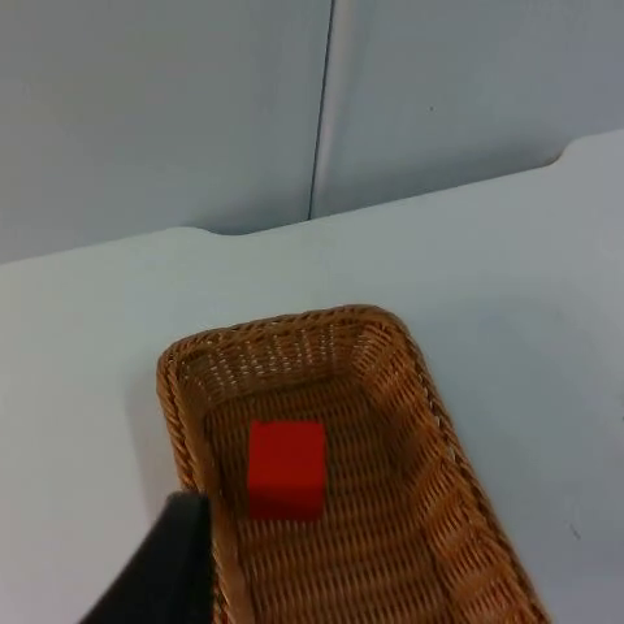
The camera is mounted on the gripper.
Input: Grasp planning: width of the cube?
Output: 50mm.
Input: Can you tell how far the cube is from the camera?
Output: 510mm.
